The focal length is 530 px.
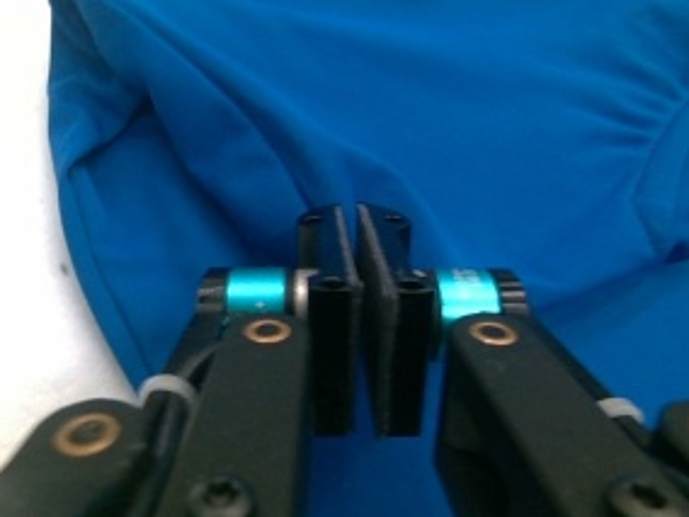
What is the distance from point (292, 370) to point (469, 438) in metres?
0.028

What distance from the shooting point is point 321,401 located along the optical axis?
8.6 centimetres

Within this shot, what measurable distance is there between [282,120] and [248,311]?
59mm

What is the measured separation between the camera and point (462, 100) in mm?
165

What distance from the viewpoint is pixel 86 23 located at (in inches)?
4.55

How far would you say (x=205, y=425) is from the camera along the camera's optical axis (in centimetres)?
5.7

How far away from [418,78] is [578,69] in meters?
0.057

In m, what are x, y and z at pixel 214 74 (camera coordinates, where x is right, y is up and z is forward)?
(-0.032, 0.045, 0.124)

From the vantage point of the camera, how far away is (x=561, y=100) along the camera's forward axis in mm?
171

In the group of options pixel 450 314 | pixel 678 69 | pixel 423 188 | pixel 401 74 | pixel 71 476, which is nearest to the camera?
pixel 71 476

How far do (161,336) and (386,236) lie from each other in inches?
1.73

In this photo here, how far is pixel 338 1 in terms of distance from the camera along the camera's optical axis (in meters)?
0.168

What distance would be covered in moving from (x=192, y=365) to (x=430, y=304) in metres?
0.036

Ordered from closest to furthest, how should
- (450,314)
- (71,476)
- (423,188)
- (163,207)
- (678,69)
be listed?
(71,476), (450,314), (163,207), (423,188), (678,69)

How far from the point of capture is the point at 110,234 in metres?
0.099

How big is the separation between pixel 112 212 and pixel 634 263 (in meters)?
0.126

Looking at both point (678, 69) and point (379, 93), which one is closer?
point (379, 93)

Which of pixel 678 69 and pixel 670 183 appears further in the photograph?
pixel 678 69

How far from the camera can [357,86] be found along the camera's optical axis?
155 millimetres

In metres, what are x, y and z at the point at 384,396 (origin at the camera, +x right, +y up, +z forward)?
(0.006, -0.022, 0.086)

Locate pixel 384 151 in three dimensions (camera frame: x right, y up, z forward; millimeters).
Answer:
(11, 29, 145)

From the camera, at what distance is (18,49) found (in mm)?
127

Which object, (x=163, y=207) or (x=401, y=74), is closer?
(x=163, y=207)
